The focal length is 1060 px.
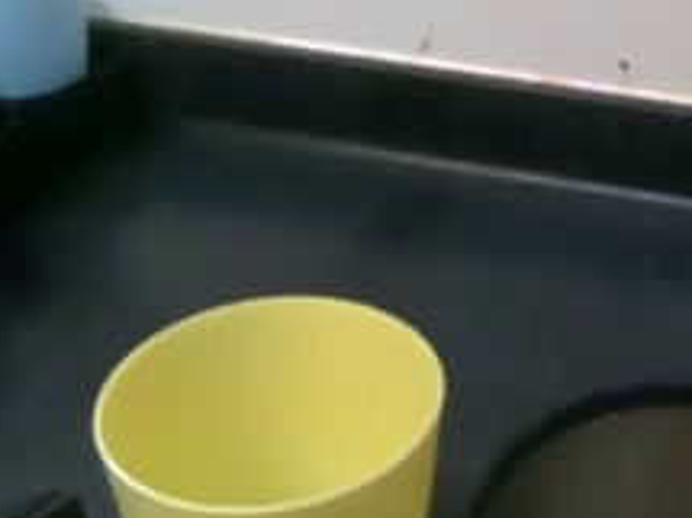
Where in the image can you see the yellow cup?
(275,497)

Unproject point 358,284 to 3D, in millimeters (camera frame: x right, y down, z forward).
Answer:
(7, 10, 432)

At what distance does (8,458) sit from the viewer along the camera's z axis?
0.362 m

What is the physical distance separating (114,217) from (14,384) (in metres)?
0.114

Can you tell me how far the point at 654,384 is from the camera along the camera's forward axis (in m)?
0.361

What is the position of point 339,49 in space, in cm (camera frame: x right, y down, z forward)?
(-0.1, -10.4, 53.4)

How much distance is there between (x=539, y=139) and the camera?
0.497m

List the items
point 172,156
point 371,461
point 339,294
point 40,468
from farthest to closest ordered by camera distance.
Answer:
point 172,156
point 339,294
point 40,468
point 371,461

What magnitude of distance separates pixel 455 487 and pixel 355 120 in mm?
253

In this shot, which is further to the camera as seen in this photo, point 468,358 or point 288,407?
point 468,358

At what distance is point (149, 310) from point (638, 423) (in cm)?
18.9

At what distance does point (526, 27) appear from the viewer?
19.31 inches

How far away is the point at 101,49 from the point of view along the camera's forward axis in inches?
22.46

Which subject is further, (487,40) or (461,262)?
(487,40)

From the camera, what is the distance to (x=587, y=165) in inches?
19.38

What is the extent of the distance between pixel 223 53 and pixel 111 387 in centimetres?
32.2

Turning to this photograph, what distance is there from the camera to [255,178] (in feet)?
1.691

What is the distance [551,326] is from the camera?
39.7 centimetres
